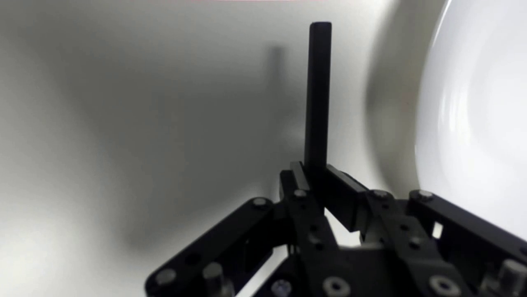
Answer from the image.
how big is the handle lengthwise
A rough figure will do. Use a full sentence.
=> Measured end to end, the handle is approximately 74 mm.
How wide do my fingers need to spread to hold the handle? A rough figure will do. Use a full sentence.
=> The width of the handle is 11 mm.
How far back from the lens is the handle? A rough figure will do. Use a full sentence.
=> The handle appears at a camera distance of 143 mm.
